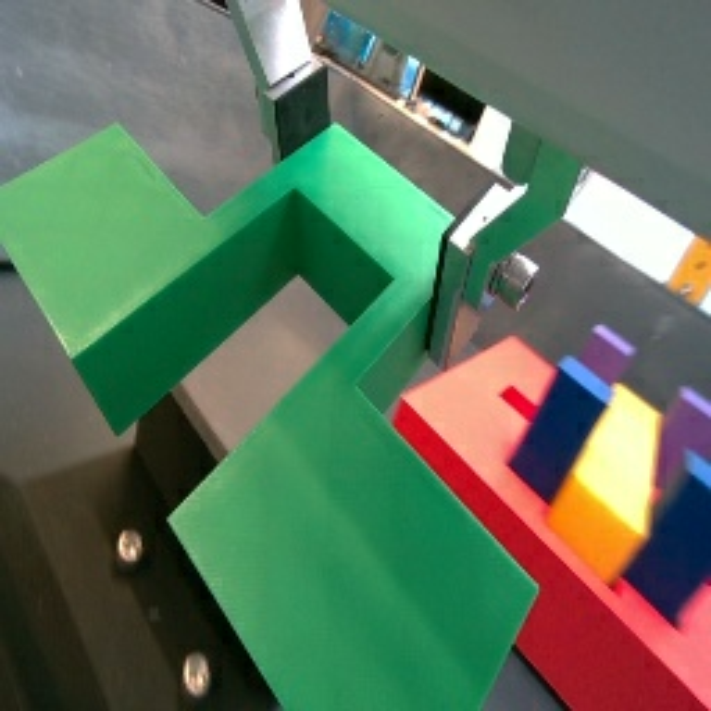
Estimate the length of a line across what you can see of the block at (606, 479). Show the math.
True size ≈ 4.4 cm
Endpoints: (577, 464), (650, 503)
Apparent size = √((650 − 577)² + (503 − 464)²) = 83 px
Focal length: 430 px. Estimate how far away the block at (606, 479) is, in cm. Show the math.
Depth = focal length × true size ÷ apparent size = 430 × 4.4 ÷ 83 = 22.8 cm
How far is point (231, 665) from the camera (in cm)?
16.9
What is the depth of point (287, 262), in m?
0.156
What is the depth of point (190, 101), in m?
0.405
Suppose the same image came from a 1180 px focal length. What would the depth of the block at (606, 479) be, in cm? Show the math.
Depth = focal length × true size ÷ apparent size = 1180 × 4.4 ÷ 83 = 62.6 cm
